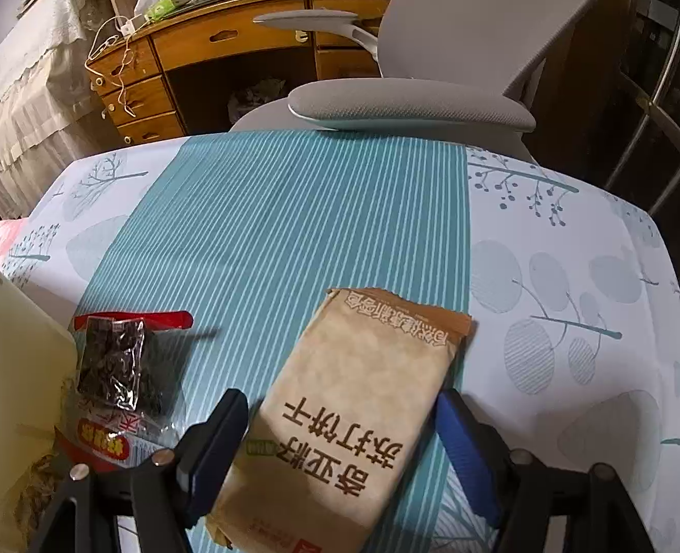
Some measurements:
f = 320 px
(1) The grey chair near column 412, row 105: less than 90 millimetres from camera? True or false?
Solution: False.
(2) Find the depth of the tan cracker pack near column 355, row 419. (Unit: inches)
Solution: 4.0
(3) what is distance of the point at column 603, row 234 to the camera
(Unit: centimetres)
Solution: 16.1
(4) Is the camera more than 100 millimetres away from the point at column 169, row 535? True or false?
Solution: False.
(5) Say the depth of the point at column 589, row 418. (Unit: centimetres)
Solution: 10.3
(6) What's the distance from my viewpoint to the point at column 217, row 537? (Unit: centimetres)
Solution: 8.2
